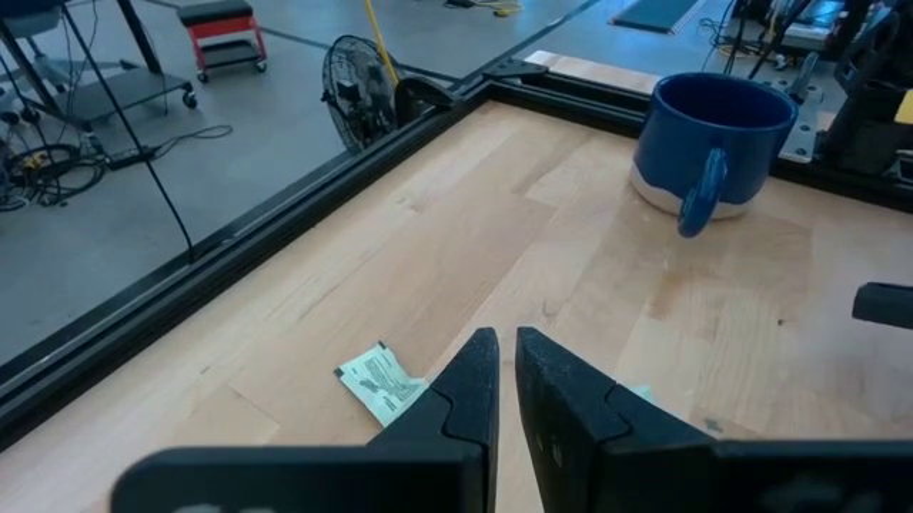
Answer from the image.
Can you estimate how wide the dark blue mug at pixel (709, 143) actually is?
Approximately 3.8 inches.
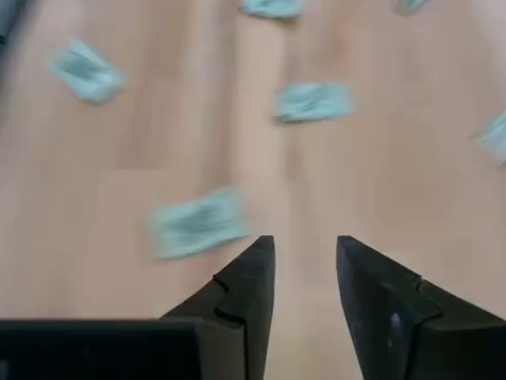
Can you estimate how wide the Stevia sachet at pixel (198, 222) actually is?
Approximately 1.4 inches.
